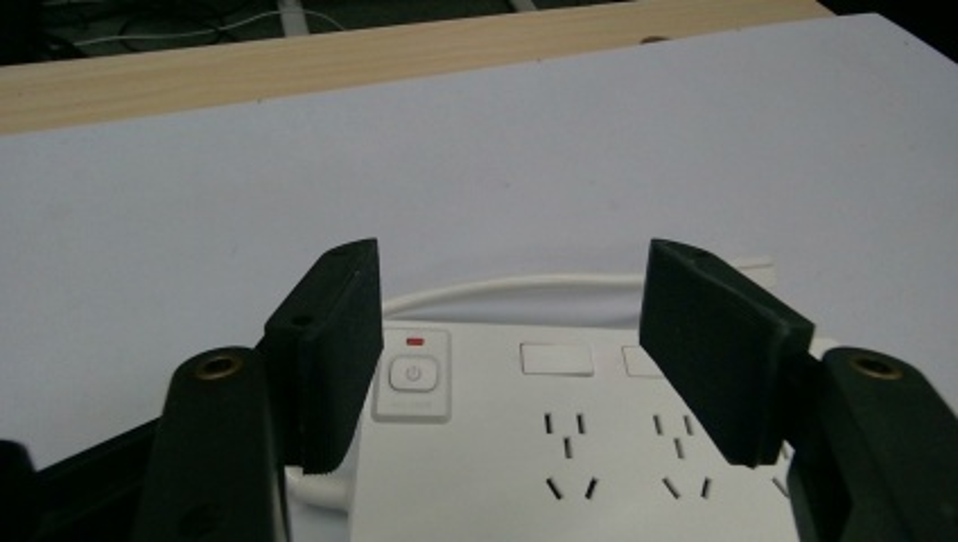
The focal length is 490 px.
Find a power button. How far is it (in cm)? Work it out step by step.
Position in the image: (412, 376)
Edge pixels: (389, 373), (437, 373)
Apparent size = 437 - 389 = 48 px
True size: about 1.8 cm
Depth = focal length * true size / apparent size = 490 * 1.8 / 48 = 18.4 cm
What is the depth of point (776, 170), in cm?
32.5
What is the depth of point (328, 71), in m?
0.356
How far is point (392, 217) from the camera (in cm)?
26.6
